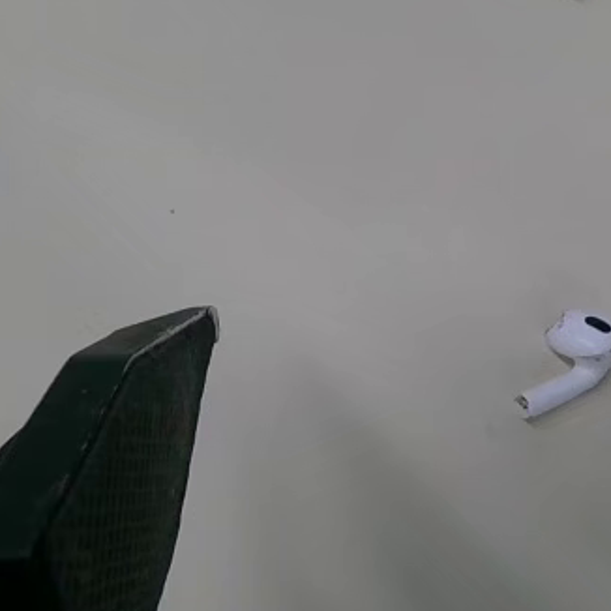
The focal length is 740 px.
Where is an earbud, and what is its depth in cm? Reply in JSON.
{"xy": [583, 338], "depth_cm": 16.7}
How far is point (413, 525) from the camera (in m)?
0.15
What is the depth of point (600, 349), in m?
0.16
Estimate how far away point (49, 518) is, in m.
0.06
